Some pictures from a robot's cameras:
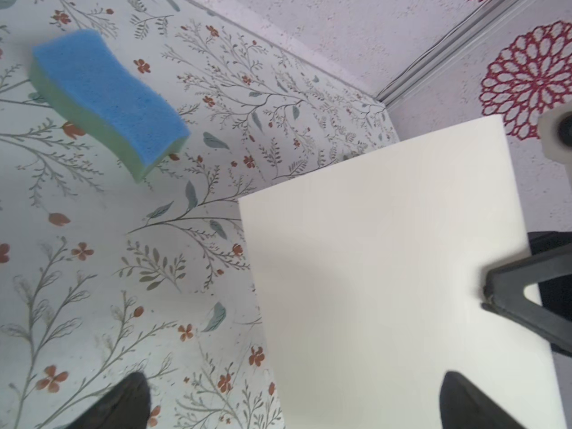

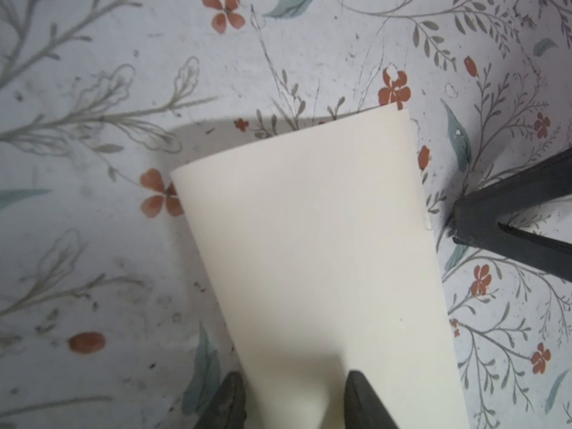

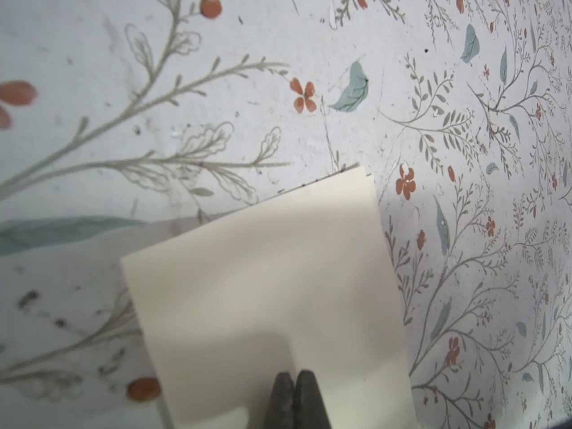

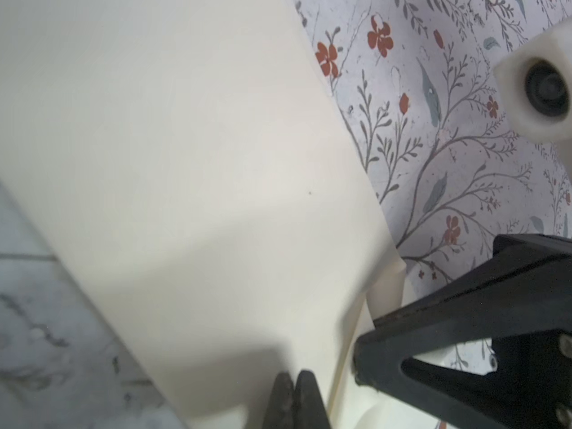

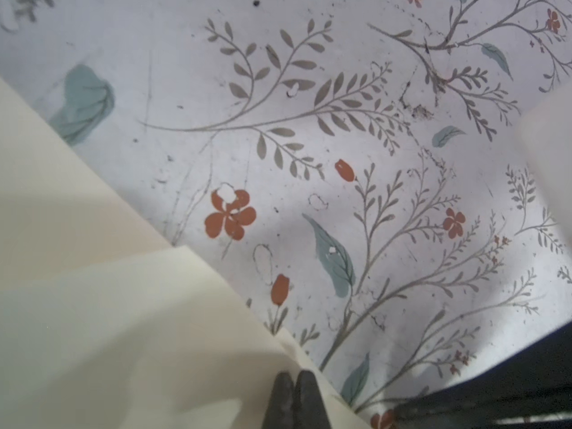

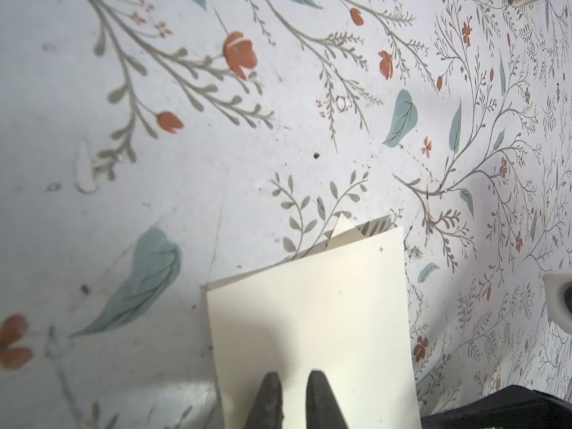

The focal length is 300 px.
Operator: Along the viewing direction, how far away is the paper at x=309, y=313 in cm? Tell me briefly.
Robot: Somewhere near 11 centimeters.
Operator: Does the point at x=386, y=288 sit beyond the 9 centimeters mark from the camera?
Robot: yep
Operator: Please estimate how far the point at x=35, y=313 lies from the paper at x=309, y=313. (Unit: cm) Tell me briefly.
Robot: I get 8 centimeters.
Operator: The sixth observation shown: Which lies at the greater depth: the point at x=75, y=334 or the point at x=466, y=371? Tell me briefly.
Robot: The point at x=466, y=371 is the farther one.
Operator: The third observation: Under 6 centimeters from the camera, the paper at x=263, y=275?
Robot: nope
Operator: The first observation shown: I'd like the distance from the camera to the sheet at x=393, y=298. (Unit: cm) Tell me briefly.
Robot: 15 centimeters from the camera.
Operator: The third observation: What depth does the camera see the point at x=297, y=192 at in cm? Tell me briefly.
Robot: Looks like 11 centimeters.
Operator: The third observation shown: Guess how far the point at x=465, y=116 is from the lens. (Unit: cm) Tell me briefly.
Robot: 19 centimeters, roughly.
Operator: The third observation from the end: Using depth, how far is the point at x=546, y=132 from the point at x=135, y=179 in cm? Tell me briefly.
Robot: It comes to 13 centimeters.
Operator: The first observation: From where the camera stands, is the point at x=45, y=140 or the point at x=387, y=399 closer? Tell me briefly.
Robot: The point at x=387, y=399.
